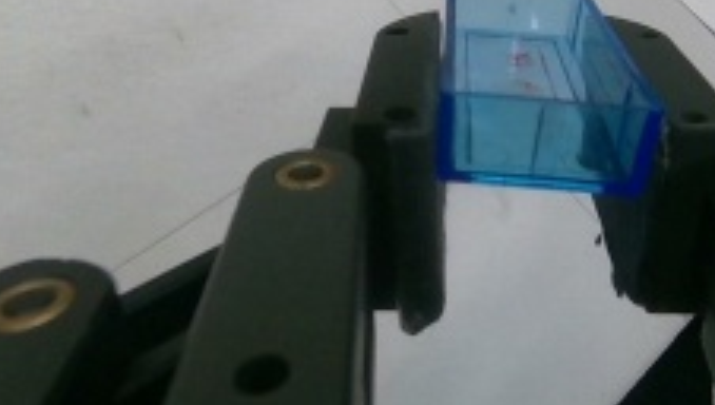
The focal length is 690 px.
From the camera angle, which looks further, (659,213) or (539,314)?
(539,314)

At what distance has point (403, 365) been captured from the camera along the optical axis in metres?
0.177

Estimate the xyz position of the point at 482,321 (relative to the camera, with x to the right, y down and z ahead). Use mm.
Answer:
(33, 31, 182)

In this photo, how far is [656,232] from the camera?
85 millimetres

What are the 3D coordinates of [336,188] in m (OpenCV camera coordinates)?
(-0.002, -0.002, 0.079)

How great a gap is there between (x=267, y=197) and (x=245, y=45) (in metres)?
0.139

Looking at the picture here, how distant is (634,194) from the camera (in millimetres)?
87

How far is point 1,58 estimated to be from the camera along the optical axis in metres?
0.199

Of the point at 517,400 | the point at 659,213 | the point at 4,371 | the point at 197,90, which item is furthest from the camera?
the point at 197,90

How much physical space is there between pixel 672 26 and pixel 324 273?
211 mm

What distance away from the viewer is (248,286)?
6.6 cm

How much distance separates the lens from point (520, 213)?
195mm

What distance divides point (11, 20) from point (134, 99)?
0.042 meters

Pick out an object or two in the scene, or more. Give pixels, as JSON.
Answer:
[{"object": "clear blue cap", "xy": [548, 87]}]

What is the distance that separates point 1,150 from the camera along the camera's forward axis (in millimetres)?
189

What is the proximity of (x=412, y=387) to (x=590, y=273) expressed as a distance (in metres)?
0.060

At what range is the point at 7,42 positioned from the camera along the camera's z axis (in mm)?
201

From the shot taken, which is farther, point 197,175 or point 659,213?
point 197,175
